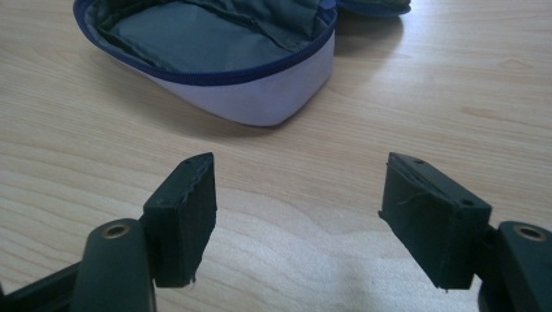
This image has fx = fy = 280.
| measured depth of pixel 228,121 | 0.197 m. |
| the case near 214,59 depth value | 0.227 m. |
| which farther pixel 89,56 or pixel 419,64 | Pixel 89,56. |
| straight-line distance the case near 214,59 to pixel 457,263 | 0.211 m. |
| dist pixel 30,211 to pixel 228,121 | 0.130 m. |
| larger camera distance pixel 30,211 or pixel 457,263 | Pixel 30,211. |
